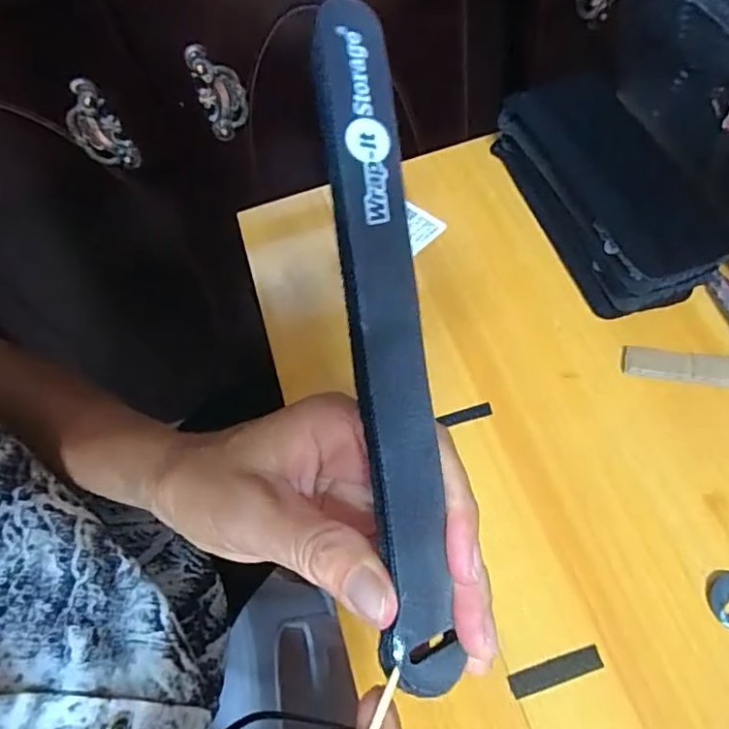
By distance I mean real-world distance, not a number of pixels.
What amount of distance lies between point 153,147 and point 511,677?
1.826 ft

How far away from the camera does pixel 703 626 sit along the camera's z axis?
28.4 cm

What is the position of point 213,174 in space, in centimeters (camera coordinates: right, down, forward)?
(-15.6, -19.9, 60.4)

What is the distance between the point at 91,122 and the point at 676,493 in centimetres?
55.3

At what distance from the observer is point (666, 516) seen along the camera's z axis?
31.4 centimetres

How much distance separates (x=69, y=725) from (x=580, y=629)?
0.243 metres

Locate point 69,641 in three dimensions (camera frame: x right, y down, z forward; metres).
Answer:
(-0.134, 0.126, 0.269)

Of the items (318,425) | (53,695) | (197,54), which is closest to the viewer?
(318,425)

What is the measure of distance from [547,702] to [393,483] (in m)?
0.193

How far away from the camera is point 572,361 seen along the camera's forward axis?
37.4 cm

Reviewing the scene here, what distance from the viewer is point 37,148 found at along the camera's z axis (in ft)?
1.907

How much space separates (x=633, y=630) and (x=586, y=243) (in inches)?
9.87

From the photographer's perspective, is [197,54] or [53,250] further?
[53,250]

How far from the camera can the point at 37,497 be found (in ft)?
0.837

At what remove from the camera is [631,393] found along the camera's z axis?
0.356m

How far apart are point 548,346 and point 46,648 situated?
32.1 cm

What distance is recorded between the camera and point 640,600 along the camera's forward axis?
29.3 cm

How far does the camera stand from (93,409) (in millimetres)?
288

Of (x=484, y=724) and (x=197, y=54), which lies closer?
(x=484, y=724)

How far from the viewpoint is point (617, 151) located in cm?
41.9

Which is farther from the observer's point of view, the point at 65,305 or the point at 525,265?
the point at 65,305

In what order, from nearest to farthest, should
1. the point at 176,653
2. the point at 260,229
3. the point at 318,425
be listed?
the point at 318,425, the point at 176,653, the point at 260,229

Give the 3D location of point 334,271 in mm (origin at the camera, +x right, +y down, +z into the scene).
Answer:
(-34, -108, 671)
